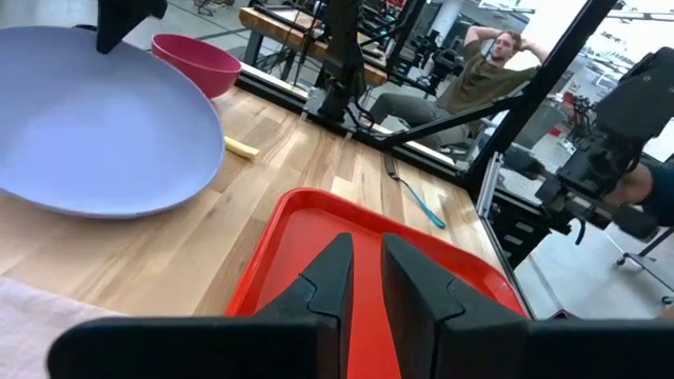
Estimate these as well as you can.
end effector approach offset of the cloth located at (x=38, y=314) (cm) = 9.5
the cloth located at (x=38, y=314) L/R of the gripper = left
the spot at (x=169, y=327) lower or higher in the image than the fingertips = lower
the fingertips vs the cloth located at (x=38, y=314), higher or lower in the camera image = higher
